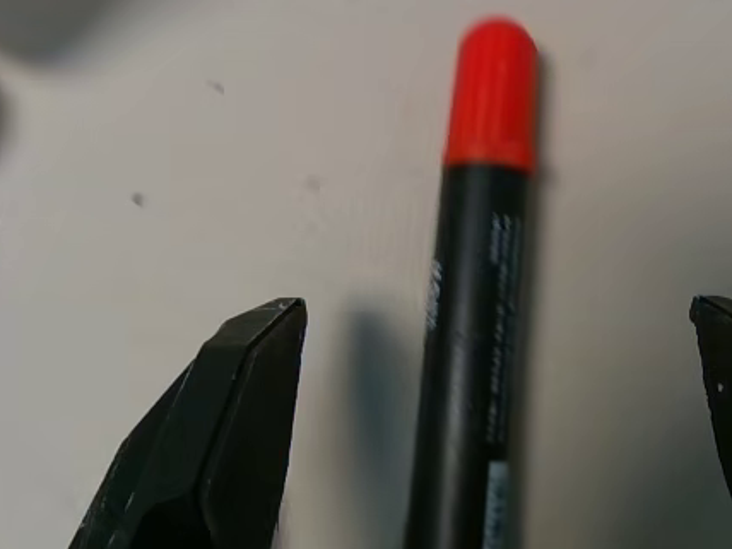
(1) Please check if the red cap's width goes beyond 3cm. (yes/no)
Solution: no
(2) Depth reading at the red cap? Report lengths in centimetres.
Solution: Roughly 12.6cm from the viewpoint.
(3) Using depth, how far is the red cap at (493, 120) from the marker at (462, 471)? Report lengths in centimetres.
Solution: 6.4cm
